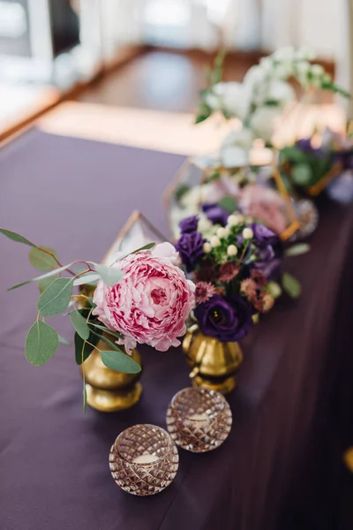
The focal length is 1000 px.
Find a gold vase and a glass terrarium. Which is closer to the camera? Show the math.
Gold vase: pixel (110, 383), depth: about 121.5 cm
Glass terrarium: pixel (229, 195), depth: about 152.7 cm
Depths: 121.5 < 152.7
Closer: gold vase
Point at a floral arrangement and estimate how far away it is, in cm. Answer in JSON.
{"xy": [261, 96], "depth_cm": 161.3}
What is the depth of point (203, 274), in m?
1.218
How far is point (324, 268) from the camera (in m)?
1.588
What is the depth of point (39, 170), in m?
1.855
